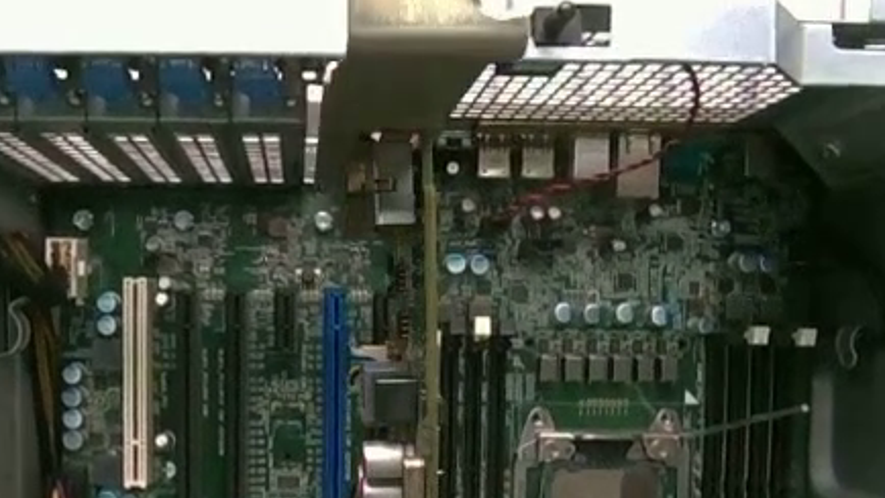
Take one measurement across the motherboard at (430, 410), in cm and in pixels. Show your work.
Actual size ≈ 31.5 cm
Opposite edges: (64, 408), (802, 413)
Apparent size = sqrt((802 - 64)^2 + (413 - 408)^2) = 738 px
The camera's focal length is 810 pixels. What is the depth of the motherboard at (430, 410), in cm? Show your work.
Distance = focal length * actual size / apparent size = 810 * 31.5 / 738 = 34.6 cm
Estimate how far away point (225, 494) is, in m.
0.34
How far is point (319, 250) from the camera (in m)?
0.34
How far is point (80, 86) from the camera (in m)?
0.22
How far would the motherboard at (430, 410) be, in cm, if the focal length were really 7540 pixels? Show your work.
Distance = focal length * actual size / apparent size = 7540 * 31.5 / 738 = 321.8 cm
